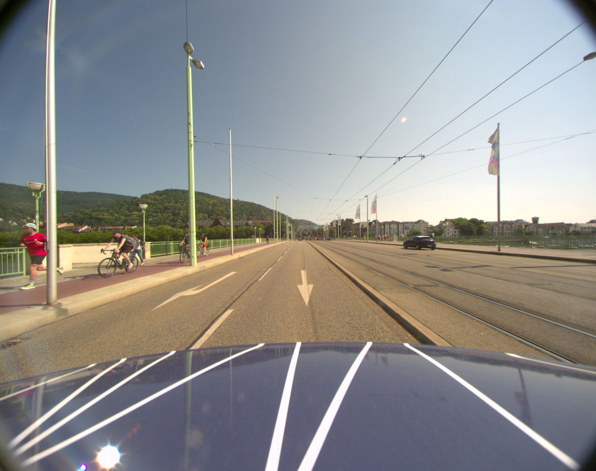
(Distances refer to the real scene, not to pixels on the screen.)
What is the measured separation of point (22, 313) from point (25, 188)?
6.26m

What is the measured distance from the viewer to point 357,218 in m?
54.9

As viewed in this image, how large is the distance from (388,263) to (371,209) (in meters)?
34.2

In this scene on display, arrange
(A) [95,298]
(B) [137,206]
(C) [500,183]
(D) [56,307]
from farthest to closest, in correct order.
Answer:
(C) [500,183]
(B) [137,206]
(A) [95,298]
(D) [56,307]

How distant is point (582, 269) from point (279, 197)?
147ft

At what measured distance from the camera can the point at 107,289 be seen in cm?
636

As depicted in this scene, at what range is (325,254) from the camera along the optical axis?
53.9ft

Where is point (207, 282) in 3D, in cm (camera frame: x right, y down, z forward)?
(-351, 172, 800)

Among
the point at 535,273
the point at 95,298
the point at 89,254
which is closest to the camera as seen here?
the point at 95,298

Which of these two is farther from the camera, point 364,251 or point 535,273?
point 364,251

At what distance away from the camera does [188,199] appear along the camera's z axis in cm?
1038

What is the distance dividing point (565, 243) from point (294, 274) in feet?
70.6

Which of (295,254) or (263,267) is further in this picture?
(295,254)

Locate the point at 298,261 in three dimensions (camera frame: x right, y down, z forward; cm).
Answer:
(-5, 152, 1354)

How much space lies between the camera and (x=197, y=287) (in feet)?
23.8

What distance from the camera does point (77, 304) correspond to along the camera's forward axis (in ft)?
16.6

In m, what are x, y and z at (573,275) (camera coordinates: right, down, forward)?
(10.41, 1.42, 7.96)

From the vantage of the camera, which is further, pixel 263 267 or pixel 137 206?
pixel 137 206

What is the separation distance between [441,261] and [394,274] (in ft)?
17.4

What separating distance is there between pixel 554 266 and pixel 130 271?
1903cm

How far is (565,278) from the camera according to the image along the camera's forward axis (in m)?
7.33

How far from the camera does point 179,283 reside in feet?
26.4

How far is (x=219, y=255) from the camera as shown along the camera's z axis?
55.2 feet
